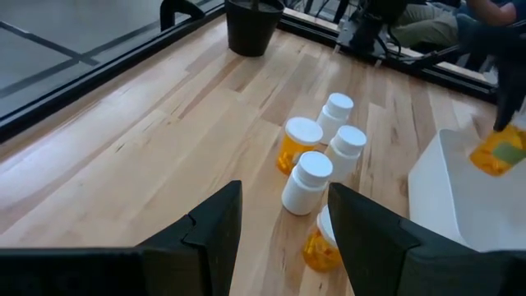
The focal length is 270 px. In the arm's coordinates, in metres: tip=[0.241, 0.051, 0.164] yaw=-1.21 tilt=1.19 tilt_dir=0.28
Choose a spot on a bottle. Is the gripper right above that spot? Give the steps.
Bottle: at (306, 185)
Spot straight below the gripper: below the image
Offset right in the image ≈ 0.055 m
Offset up in the image ≈ 0.114 m
Image right, in the arm's axes = (cos(yaw), sin(yaw)) = (cos(-1.21), sin(-1.21)) = (0.353, -0.936)
Image up, in the arm's axes = (-sin(yaw), cos(yaw)) = (0.936, 0.353)
Move = offset right · image right + offset up · image up = 0.055 · (0.353, -0.936) + 0.114 · (0.936, 0.353) = (0.126, -0.011) m
Target = tip + move = (0.241, 0.051) + (0.126, -0.011) = (0.367, 0.040) m
Length of the move = √(0.126² + (-0.011)²) = 0.126 m
Lined up (within 0.02 m)? 0.126 ≥ 0.02, so no
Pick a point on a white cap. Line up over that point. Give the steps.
White cap: at (304, 131)
Spot straight below the gripper: below the image
Offset right in the image ≈ 0.057 m
Offset up in the image ≈ 0.184 m
Image right, in the arm's axes = (cos(yaw), sin(yaw)) = (cos(-1.21), sin(-1.21)) = (0.353, -0.936)
Image up, in the arm's axes = (-sin(yaw), cos(yaw)) = (0.936, 0.353)
Move = offset right · image right + offset up · image up = 0.057 · (0.353, -0.936) + 0.184 · (0.936, 0.353) = (0.192, 0.012) m
Target = tip + move = (0.241, 0.051) + (0.192, 0.012) = (0.433, 0.063) m
Length of the move = √(0.192² + 0.012²) = 0.192 m
Lined up before moving (within 0.02 m)? 0.192 ≥ 0.02, so no
